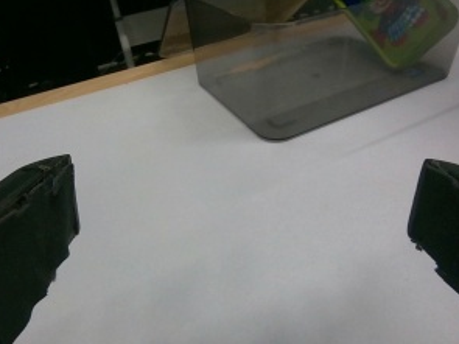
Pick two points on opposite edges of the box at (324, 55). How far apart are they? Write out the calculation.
Physical size ≈ 25.3 cm
Edges: (195, 55), (453, 55)
Size in pixels = 453 - 195 = 258 px
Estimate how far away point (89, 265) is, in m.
0.21
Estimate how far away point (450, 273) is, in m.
0.08
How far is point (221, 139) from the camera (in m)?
0.30
